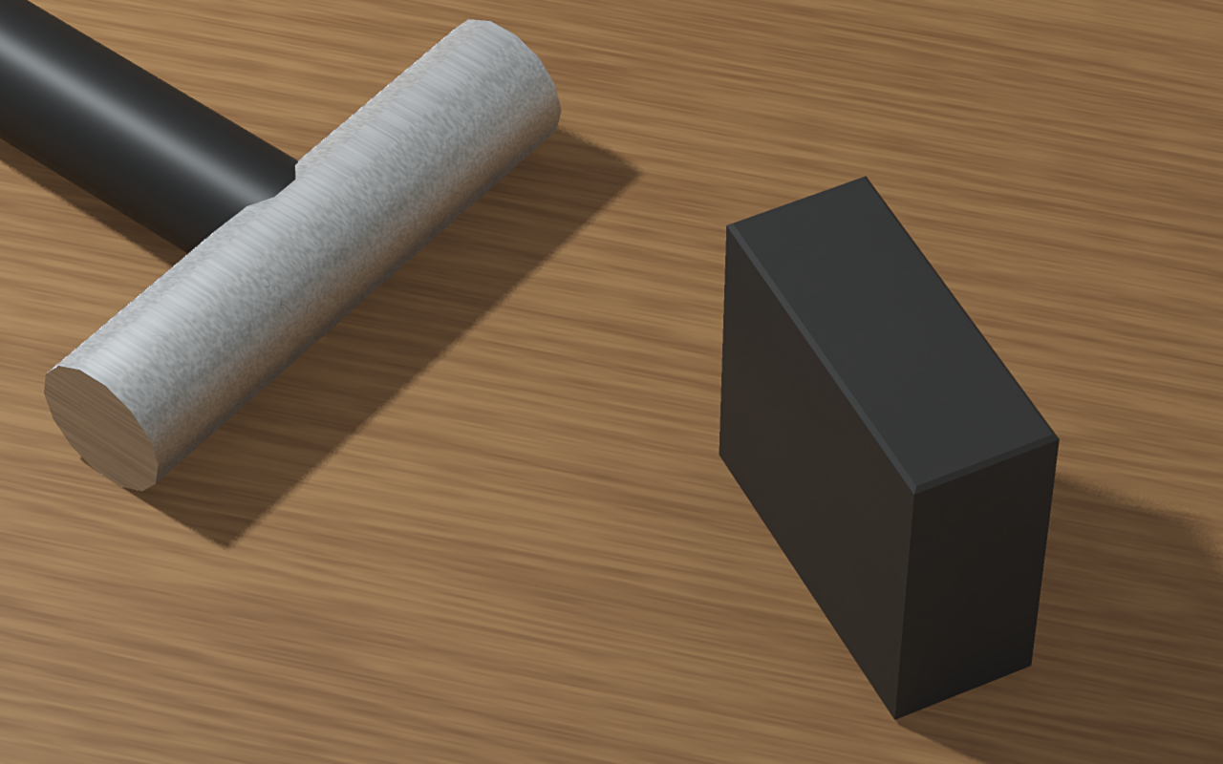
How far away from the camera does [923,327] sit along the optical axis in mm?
688

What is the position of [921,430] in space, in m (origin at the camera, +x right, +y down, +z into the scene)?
(0.049, 0.008, 0.673)

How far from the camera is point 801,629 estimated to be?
72.3 cm

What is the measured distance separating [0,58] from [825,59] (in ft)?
0.515

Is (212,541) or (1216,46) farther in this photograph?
(1216,46)

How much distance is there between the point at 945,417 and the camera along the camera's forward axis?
675 millimetres

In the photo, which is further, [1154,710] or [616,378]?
[616,378]

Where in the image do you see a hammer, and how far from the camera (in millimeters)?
[248, 218], 751 millimeters

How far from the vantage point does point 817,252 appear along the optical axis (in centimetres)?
69.8

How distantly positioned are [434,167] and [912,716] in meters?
0.137

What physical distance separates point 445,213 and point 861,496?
0.389 ft

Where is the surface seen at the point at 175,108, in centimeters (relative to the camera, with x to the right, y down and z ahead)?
(-7.9, -5.0, 76.9)

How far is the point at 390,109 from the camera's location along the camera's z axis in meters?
0.768

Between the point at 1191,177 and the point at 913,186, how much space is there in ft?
0.171

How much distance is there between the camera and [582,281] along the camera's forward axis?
77.6 cm

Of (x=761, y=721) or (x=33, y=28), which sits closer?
(x=761, y=721)

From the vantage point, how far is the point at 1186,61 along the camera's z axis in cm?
81.4

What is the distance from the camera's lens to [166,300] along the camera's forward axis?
2.418ft
